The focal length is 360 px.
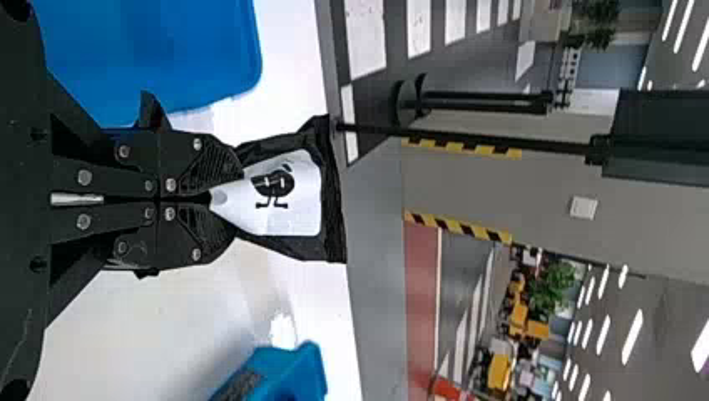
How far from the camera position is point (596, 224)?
6.941 ft

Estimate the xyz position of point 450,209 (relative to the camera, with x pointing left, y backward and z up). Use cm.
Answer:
(-68.1, -257.9, -7.5)

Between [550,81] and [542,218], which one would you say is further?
[550,81]

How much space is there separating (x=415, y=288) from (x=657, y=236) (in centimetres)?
195.3

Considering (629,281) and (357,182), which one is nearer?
(357,182)

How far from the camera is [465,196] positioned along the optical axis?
8.126 feet

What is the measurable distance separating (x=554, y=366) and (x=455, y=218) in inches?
369.99

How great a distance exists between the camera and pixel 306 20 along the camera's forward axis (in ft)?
1.465

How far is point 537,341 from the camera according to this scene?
9804 mm

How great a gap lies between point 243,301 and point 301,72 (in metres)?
0.294

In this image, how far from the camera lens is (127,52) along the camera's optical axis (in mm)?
277

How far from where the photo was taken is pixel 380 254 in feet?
8.564

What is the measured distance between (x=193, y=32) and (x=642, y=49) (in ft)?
47.013

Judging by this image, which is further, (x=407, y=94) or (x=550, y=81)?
(x=550, y=81)

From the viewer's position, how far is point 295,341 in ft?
1.785

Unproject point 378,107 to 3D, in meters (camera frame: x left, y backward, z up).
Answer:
(-0.145, -2.215, 0.560)

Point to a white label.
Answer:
(301,214)

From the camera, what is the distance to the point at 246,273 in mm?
434
